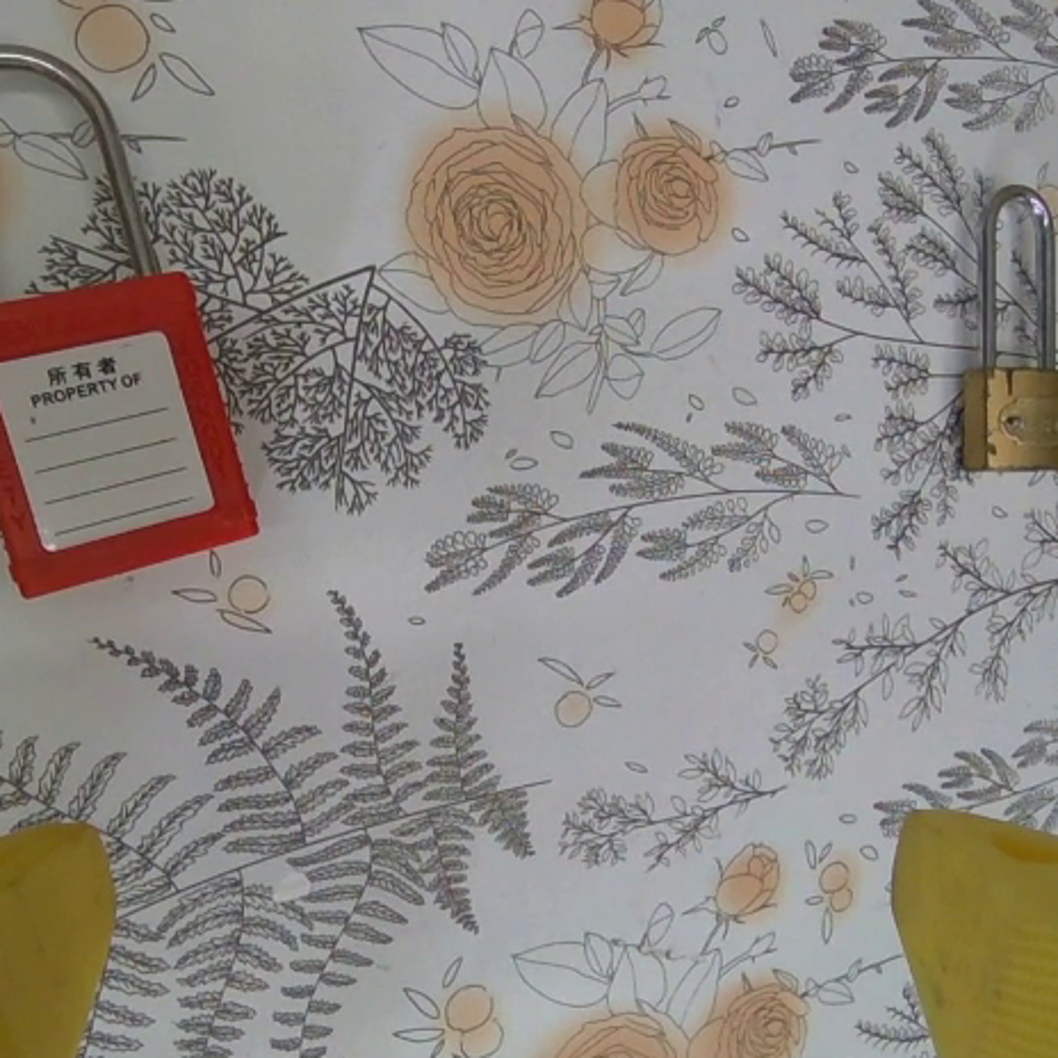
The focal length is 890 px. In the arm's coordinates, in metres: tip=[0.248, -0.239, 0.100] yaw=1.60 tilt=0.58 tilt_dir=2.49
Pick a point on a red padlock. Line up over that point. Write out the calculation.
Red padlock: at (96, 457)
Going straight down, the gripper lands at: (327, 711)
Gap right in the picture ≈ -0.040 m
Gap up in the picture ≈ 0.048 m
Picture right, in the arm's axes = (cos(yaw), sin(yaw)) = (cos(1.60), sin(1.60)) = (-0.029, 1.000)
Picture up, in the arm's axes = (-sin(yaw), cos(yaw)) = (-1.000, -0.029)
Move = gap right × picture right + gap up × picture up = -0.040 × (-0.029, 1.000) + 0.048 × (-1.000, -0.029) = (-0.047, -0.041) m
Goal = tip + move = (0.248, -0.239) + (-0.047, -0.041) = (0.201, -0.280) m
Distance to move = √((-0.047)² + (-0.041)²) = 0.062 m
Lined up before moving (within 0.02 m)? 0.062 ≥ 0.02, so no
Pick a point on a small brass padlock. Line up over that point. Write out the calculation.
Small brass padlock: at (1015, 416)
Going straight down, the gripper lands at: (327, 711)
Gap right in the picture ≈ 0.171 m
Gap up in the picture ≈ 0.061 m
Picture right, in the arm's axes = (cos(yaw), sin(yaw)) = (cos(1.60), sin(1.60)) = (-0.029, 1.000)
Picture up, in the arm's axes = (-sin(yaw), cos(yaw)) = (-1.000, -0.029)
Move = gap right × picture right + gap up × picture up = 0.171 × (-0.029, 1.000) + 0.061 × (-1.000, -0.029) = (-0.066, 0.169) m
Goal = tip + move = (0.248, -0.239) + (-0.066, 0.169) = (0.182, -0.070) m
Distance to move = √((-0.066)² + 0.169²) = 0.181 m
Lined up before moving (within 0.02 m)? 0.181 ≥ 0.02, so no
